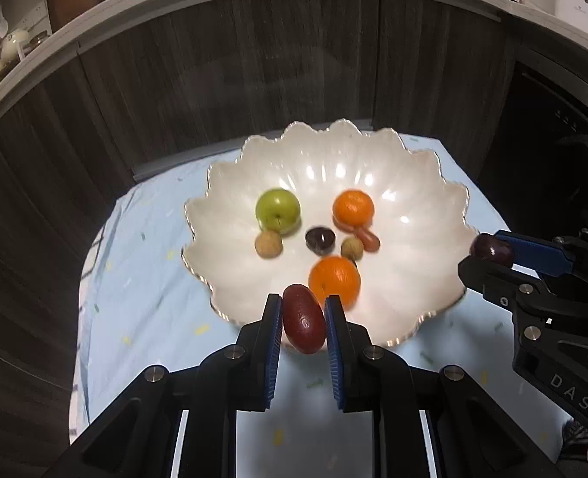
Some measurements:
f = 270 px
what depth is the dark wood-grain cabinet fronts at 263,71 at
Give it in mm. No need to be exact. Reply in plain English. Depth: 435 millimeters.
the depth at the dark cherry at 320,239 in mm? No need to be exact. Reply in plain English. Close to 263 millimeters.
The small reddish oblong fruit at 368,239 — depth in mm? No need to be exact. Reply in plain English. That's 265 millimeters.
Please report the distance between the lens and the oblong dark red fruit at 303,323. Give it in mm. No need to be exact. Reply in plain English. Estimated at 112 millimeters.
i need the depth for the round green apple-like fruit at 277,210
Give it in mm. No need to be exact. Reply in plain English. Around 269 millimeters.
